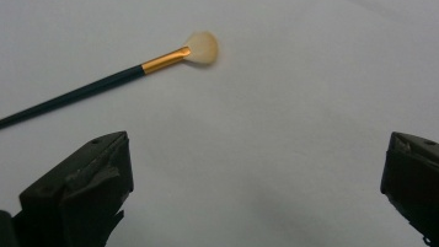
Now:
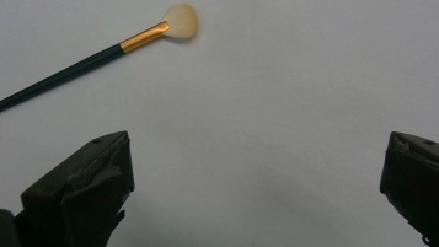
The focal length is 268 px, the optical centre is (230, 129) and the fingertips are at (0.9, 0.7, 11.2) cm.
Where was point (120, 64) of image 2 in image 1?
[139, 85]
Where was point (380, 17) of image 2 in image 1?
[391, 55]
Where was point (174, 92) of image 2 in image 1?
[190, 114]
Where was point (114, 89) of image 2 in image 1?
[132, 107]
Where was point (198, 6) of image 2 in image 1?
[219, 35]
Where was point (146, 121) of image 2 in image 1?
[161, 139]
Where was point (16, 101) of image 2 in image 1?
[34, 113]
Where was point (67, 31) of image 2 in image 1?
[89, 50]
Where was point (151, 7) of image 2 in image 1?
[173, 34]
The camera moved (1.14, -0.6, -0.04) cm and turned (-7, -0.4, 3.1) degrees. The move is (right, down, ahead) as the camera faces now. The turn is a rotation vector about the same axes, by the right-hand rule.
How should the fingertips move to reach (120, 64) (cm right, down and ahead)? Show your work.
In image 1: (139, 85)
Lens distortion: small, but the parallax is too slight for a reliable depth
Depth by eye ~ 18.4 cm
Right of the camera = (x - centre x) * depth / focal length = (120 - 230) * 18.4 / 268 = -7.6 cm
Down from the camera = (y - centre y) * depth / focal length = (64 - 129) * 18.4 / 268 = -4.5 cm
From the fingertips = (right, down, depth) - fingertips = (-7.6, -4.5, 18.4) - (0.9, 0.7, 11.2) = (-8.5, -5.2, 7.2) cm
Is that point where the fingertips would close? no
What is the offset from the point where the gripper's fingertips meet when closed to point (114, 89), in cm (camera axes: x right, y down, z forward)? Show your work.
In image 1: (132, 107)
Lens distortion: small
Corrected for the turn = (132, 107) rotated by (7, 0.4, -3.1) degrees = (131, 79)
Disparity in x = 131 - 114 = 17 px
Pixels from centre = 131 - 230 = -99 px
Depth = (focal length * move right - pixels from centre * move ahead) / disparity = (268 * 1.14 - (-99) * (-0.04)) / 17 = (305.52 - 3.96) / 17 = 301.56 / 17 = 17.7 cm
Right of the camera = (x - centre x) * depth / focal length = (114 - 230) * 17.7 / 268 = -7.7 cm
Down from the camera = (y - centre y) * depth / focal length = (89 - 129) * 17.7 / 268 = -2.6 cm
From the fingertips = (right, down, depth) - fingertips = (-7.7, -2.6, 17.7) - (0.9, 0.7, 11.2) = (-8.6, -3.3, 6.5) cm
Is that point where the fingertips would close? no
